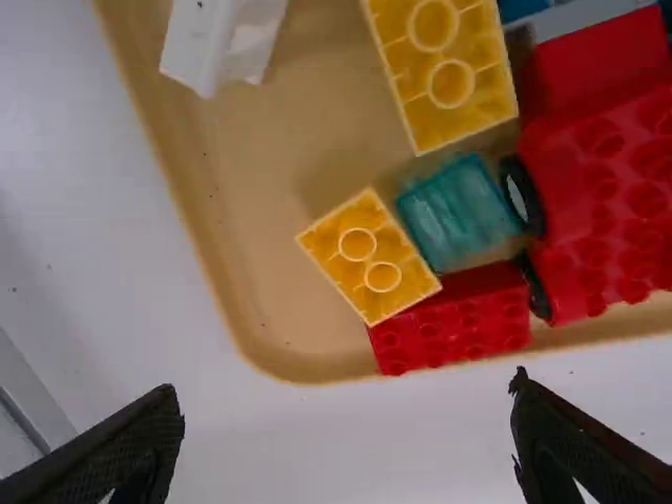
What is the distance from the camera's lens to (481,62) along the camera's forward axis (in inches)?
4.52

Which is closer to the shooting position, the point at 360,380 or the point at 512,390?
the point at 360,380

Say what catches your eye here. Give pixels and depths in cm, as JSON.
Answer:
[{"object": "teal brick", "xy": [459, 213], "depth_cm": 14.6}, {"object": "small yellow brick", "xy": [370, 257], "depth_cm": 14.7}, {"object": "red brick", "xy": [452, 320], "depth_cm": 16.2}]

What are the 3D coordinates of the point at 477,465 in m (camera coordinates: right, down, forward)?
(0.080, 0.128, 0.248)

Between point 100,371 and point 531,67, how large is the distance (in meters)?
0.227

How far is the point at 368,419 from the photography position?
0.225 metres

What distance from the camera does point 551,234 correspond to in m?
0.122

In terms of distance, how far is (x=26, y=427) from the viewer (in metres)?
0.199

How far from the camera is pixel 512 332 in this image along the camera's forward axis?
16.5cm

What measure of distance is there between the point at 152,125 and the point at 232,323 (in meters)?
0.084

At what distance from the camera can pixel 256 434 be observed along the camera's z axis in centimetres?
23.0

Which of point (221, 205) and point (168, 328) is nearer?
point (221, 205)

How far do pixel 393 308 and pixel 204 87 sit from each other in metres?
0.098

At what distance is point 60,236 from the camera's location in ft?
0.547

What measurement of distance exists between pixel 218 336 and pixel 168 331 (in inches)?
0.92

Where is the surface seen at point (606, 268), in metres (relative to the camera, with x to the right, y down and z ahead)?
(0.087, 0.004, 0.136)

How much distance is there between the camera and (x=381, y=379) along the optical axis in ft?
0.689

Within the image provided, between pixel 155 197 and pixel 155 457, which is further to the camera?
pixel 155 197
